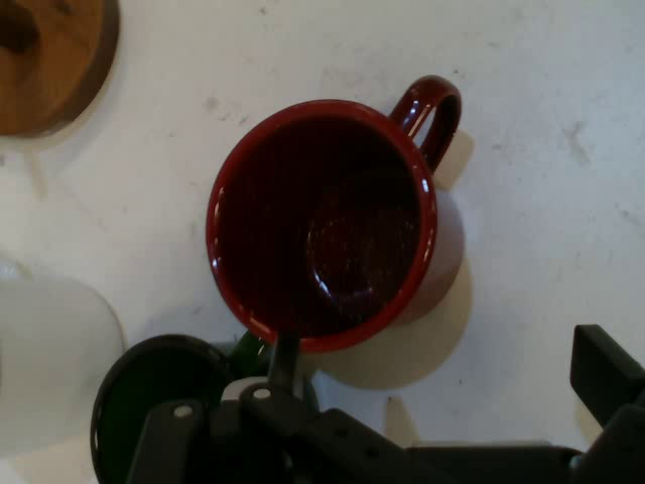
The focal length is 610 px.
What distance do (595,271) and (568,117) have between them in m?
0.072

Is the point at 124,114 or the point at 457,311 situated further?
the point at 124,114

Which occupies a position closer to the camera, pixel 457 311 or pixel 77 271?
pixel 457 311

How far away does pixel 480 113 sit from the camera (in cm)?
30.1

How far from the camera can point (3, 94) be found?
421 millimetres

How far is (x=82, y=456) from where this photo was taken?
15.16 inches

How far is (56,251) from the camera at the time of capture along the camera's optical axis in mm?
407

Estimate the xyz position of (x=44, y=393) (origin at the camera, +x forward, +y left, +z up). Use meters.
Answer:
(0.316, 0.143, -0.078)

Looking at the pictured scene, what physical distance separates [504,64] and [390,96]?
5.8 cm

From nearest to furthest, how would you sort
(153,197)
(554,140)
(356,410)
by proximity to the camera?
(554,140), (356,410), (153,197)

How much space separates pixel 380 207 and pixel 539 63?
10.2 centimetres

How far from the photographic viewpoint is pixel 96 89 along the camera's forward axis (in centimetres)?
40.1

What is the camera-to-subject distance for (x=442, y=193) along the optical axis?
304 mm

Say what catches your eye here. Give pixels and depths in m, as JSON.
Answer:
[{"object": "red mug", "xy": [323, 222], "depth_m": 0.328}]

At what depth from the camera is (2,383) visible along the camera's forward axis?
0.948 feet

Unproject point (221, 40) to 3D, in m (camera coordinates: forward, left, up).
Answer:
(0.368, 0.061, 0.120)

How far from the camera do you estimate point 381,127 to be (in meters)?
0.229

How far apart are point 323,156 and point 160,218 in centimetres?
13.6
